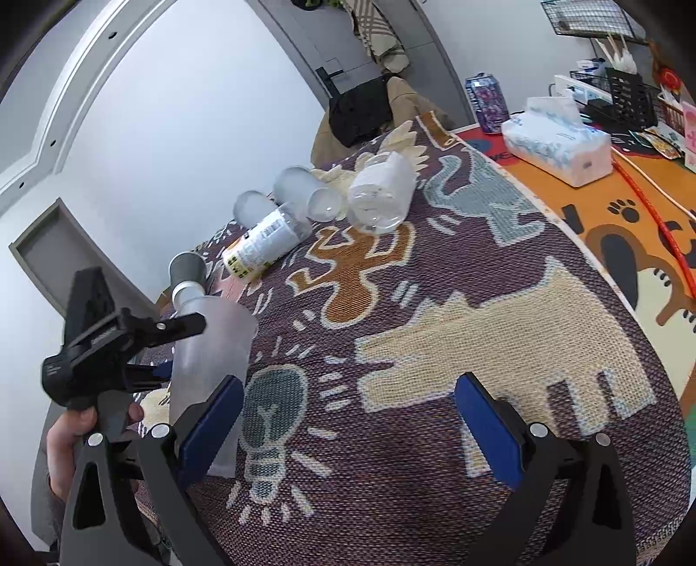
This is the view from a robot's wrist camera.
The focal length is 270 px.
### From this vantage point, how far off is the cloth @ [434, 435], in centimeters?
13.5 centimeters

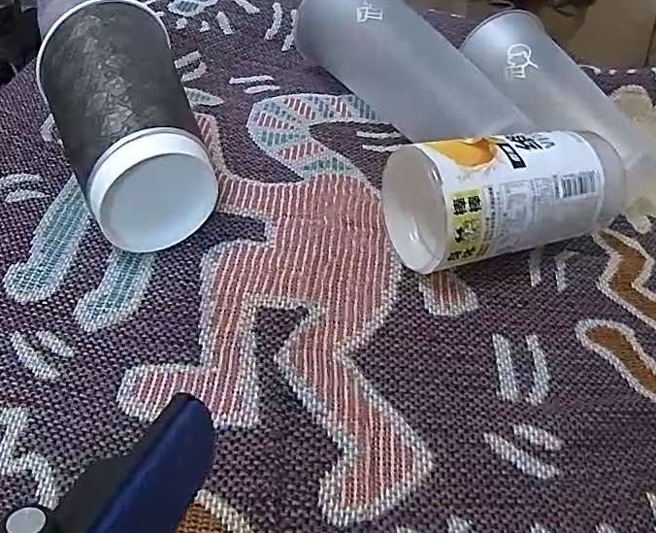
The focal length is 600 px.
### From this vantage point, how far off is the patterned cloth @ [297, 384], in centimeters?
24.1 centimeters

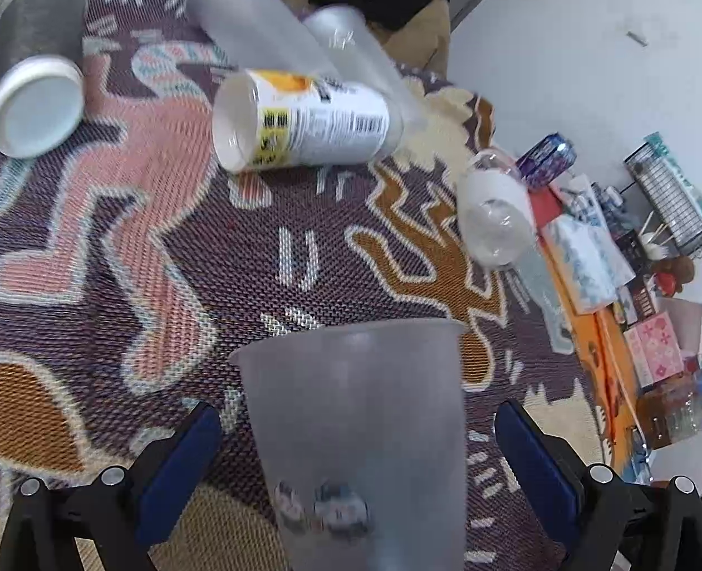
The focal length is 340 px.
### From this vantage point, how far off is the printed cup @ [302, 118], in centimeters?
17.4 centimeters

